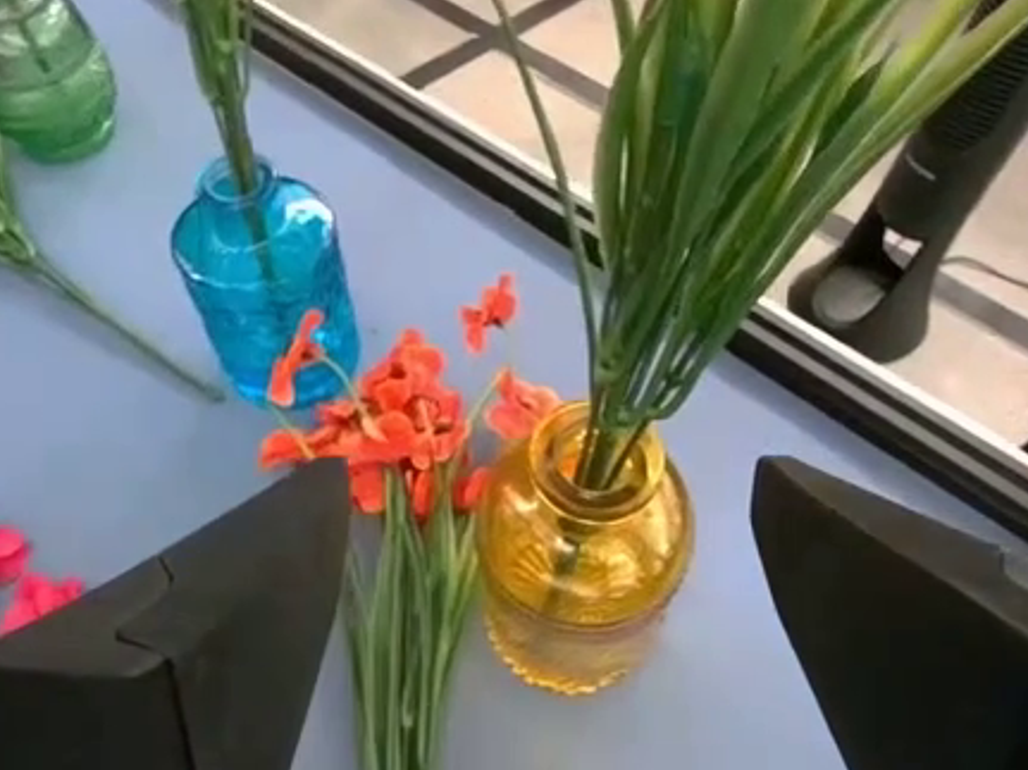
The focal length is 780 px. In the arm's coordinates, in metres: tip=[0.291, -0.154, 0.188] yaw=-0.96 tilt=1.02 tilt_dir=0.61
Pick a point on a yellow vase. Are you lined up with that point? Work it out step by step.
Yellow vase: pixel (583, 549)
Going straight down, the gripper lands at: (533, 767)
Error right in the picture ≈ 0.011 m
Error up in the picture ≈ 0.031 m
Picture right, in the arm's axes = (cos(yaw), sin(yaw)) = (cos(-0.96), sin(-0.96)) = (0.574, -0.819)
Picture up, in the arm's axes = (-sin(yaw), cos(yaw)) = (0.819, 0.574)
Move = error right × picture right + error up × picture up = 0.011 × (0.574, -0.819) + 0.031 × (0.819, 0.574) = (0.032, 0.009) m
New position = tip + move = (0.291, -0.154) + (0.032, 0.009) = (0.323, -0.145) m
Length of the move = √(0.032² + 0.009²) = 0.033 m
Lined up (within 0.02 m)? 0.033 ≥ 0.02, so no
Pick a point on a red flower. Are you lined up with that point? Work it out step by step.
Red flower: pixel (482, 315)
Going straight down, the gripper lands at: (533, 767)
Error right in the picture ≈ -0.018 m
Error up in the picture ≈ 0.158 m
Picture right, in the arm's axes = (cos(yaw), sin(yaw)) = (cos(-0.96), sin(-0.96)) = (0.574, -0.819)
Picture up, in the arm's axes = (-sin(yaw), cos(yaw)) = (0.819, 0.574)
Move = error right × picture right + error up × picture up = -0.018 × (0.574, -0.819) + 0.158 × (0.819, 0.574) = (0.119, 0.105) m
New position = tip + move = (0.291, -0.154) + (0.119, 0.105) = (0.410, -0.049) m
Length of the move = √(0.119² + 0.105²) = 0.159 m
Lined up (within 0.02 m)? 0.159 ≥ 0.02, so no
